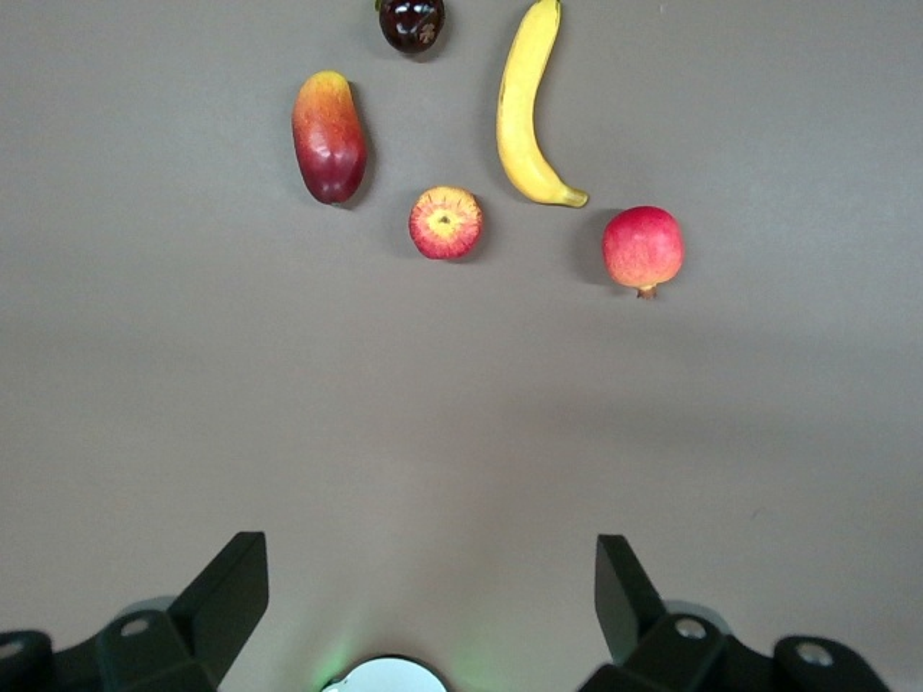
- How long is the red-yellow mango near (328,134)?
- around 0.117 metres
- width of the pinkish-red crowned fruit near (641,248)?
- around 0.077 metres
- Is the breadth of the red-yellow mango near (328,134) smaller than 0.036 metres? Yes or no?
- no
- How far is the small dark fruit near (410,23) from me, looking through this camera?
- around 0.500 metres
